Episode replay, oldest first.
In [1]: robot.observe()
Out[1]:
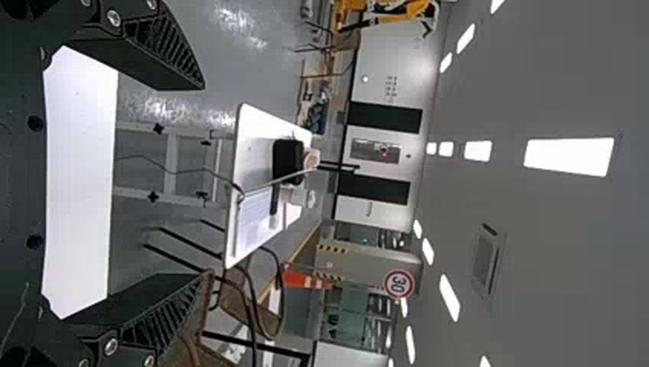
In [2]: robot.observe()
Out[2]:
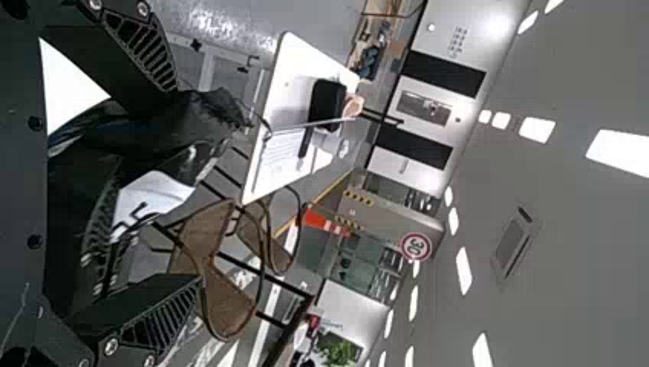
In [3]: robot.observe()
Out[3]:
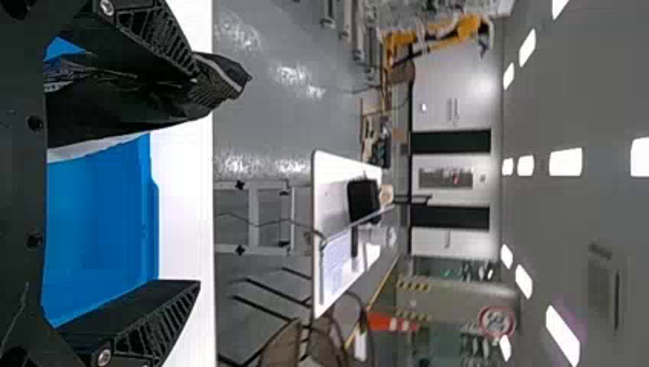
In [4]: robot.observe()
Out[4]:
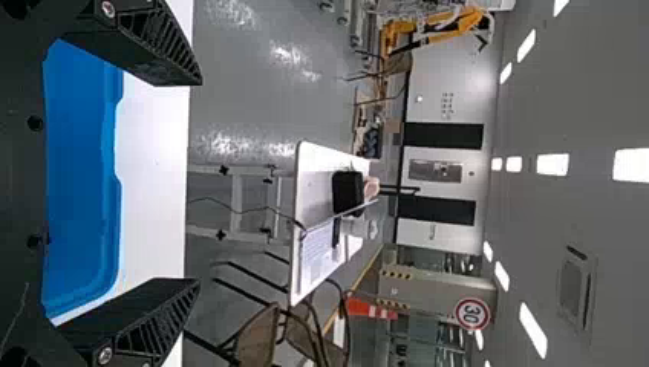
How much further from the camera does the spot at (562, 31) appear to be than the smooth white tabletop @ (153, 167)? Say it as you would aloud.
fourteen feet
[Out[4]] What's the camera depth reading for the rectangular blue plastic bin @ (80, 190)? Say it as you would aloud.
one foot
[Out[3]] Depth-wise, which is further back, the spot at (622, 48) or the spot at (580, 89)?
the spot at (580, 89)
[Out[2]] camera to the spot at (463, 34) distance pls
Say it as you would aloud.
twenty-eight feet
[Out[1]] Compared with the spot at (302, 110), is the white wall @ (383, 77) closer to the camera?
no
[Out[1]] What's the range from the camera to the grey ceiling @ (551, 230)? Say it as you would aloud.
nine feet
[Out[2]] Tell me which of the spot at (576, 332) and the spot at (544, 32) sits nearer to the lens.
the spot at (576, 332)
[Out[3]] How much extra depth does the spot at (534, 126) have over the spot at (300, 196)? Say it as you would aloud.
eleven feet
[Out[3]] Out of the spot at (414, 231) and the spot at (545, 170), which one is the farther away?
the spot at (414, 231)
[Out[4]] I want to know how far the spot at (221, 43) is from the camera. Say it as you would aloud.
six feet
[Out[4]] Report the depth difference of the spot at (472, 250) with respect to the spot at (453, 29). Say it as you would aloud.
twelve feet
